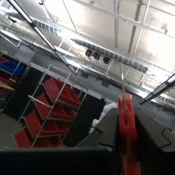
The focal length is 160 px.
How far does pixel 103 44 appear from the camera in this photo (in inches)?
120.22

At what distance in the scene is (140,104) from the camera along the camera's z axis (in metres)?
3.775

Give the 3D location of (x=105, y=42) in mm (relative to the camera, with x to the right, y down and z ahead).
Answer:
(366, -879, 3102)

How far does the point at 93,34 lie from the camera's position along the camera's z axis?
3064mm

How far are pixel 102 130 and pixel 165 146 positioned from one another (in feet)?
0.093

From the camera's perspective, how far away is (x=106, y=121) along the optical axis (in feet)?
0.273

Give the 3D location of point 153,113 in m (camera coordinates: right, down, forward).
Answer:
(1.733, 0.683, 3.902)

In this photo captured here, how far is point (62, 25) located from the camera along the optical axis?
321.3 centimetres

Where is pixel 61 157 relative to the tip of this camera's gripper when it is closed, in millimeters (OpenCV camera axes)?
(-33, -4, -69)

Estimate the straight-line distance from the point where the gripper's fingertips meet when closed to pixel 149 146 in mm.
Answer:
42

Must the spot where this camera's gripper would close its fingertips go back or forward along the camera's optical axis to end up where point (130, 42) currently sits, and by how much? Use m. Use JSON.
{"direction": "forward", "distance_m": 2.630}

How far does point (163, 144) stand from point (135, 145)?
33 mm

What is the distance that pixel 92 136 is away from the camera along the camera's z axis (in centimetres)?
6.7

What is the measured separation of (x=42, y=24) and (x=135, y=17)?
5.847 ft

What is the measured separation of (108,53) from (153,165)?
3133mm

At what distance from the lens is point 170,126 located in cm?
377.2

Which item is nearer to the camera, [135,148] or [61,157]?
[61,157]

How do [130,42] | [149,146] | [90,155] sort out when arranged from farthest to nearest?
[130,42], [149,146], [90,155]

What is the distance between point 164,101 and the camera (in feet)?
11.901

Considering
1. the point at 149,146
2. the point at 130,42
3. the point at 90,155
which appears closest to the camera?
the point at 90,155

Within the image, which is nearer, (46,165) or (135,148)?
(46,165)

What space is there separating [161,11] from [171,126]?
3.017 meters

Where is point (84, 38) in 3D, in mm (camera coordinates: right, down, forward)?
(-51, -949, 3083)

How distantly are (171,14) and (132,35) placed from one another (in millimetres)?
788

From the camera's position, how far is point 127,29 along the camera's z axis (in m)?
2.506
